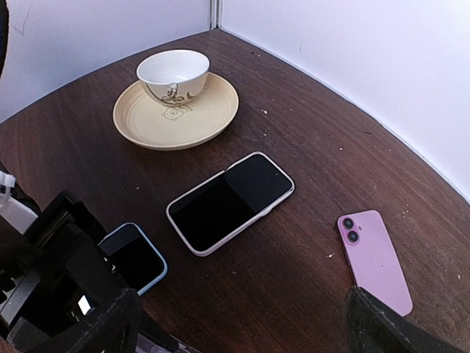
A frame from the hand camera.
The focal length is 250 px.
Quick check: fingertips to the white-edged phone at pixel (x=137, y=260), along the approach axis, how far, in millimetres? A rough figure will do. 120 millimetres
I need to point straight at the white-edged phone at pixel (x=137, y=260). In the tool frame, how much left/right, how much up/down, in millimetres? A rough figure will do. left 109 millimetres; down 92 millimetres
